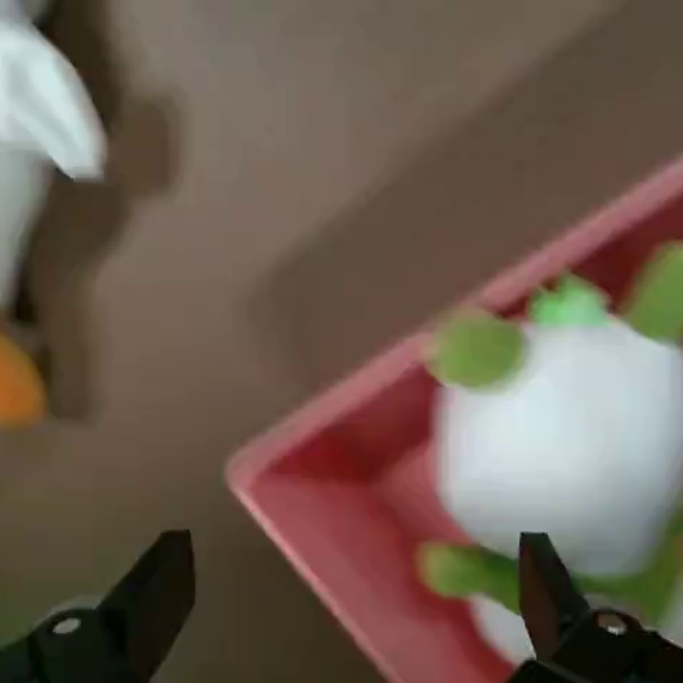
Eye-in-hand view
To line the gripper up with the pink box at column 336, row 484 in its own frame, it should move 0.02 meters to the left and 0.04 meters down.
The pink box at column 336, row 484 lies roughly 0.15 meters from the fingertips.
